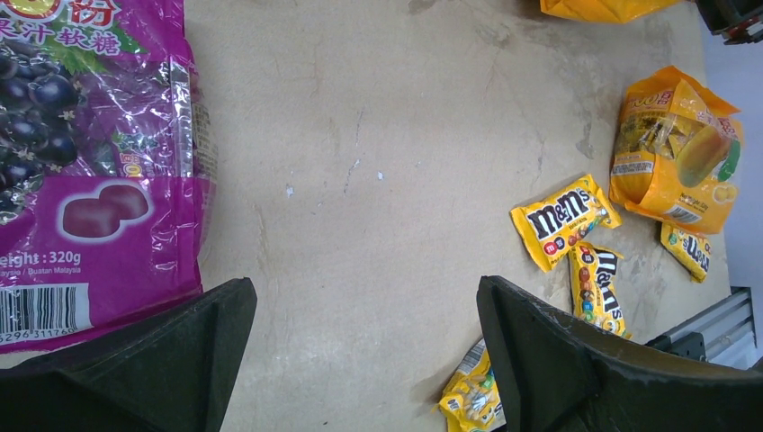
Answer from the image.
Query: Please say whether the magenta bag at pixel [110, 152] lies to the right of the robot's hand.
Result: No
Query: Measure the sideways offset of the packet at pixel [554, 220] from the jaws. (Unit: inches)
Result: Roughly 6.5 inches right.
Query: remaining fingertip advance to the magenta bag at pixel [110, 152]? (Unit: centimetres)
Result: 4.6 centimetres forward.
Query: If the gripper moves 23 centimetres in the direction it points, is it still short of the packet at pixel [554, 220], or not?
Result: No
